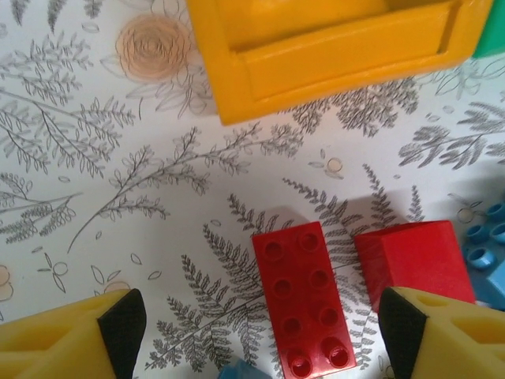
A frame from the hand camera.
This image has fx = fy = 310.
In the picture, is moving to the orange bin at [332, 55] from the centre a move towards or away from the right edge?
Answer: Towards
Mirror this picture across its vertical midline: is the orange bin at [332, 55] now left or right of centre?
Answer: Left
